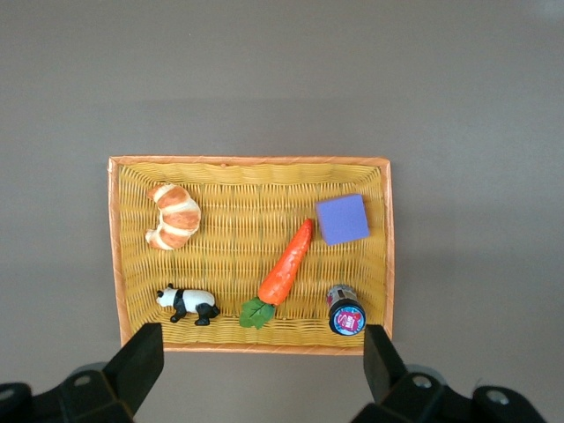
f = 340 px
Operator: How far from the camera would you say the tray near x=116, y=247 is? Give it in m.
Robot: 0.484
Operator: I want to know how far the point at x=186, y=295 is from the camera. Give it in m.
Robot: 0.521
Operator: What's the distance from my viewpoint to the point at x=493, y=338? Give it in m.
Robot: 0.553
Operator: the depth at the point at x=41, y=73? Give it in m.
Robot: 0.526
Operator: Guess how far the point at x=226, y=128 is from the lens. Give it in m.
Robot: 0.530
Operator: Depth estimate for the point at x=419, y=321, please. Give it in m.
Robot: 0.552
